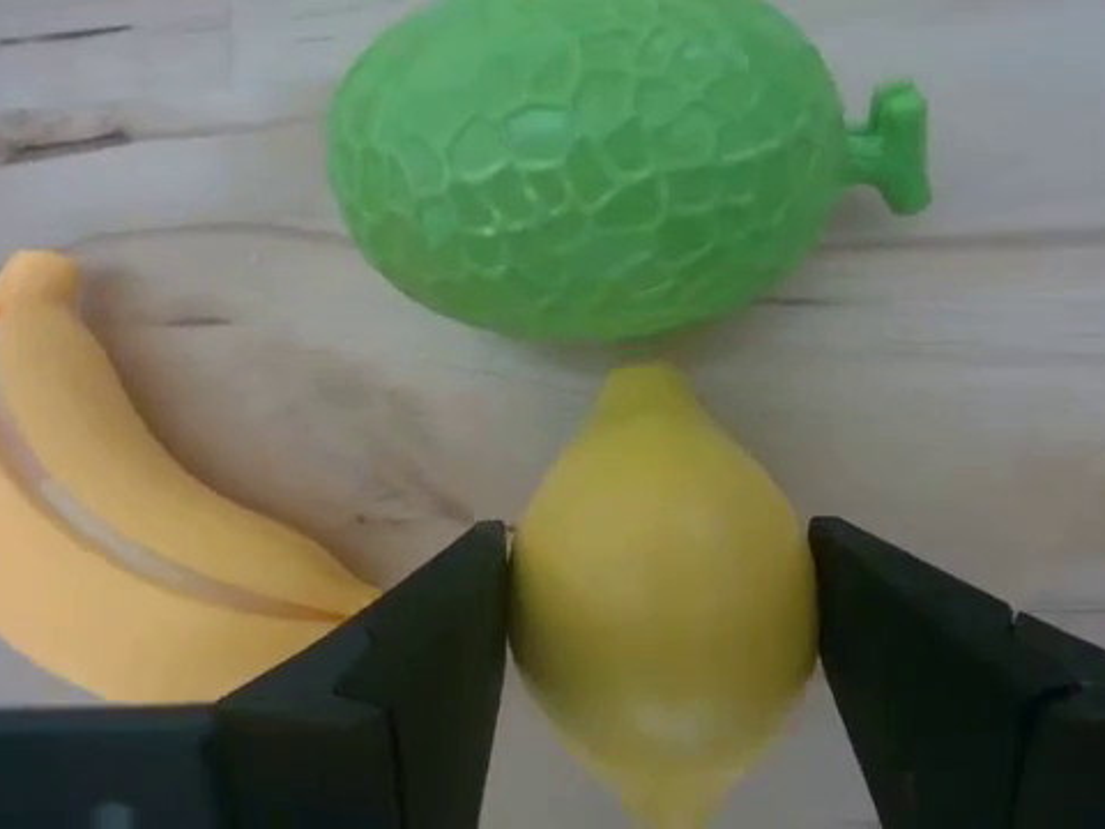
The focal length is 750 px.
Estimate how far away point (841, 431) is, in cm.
12.3
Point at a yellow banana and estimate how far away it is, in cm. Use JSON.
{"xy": [67, 519], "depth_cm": 11.1}
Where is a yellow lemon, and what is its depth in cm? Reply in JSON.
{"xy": [659, 574], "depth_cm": 8.9}
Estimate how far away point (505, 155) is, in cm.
8.6
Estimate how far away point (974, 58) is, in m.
0.118
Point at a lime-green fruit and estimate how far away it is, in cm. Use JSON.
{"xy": [585, 160], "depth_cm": 8.5}
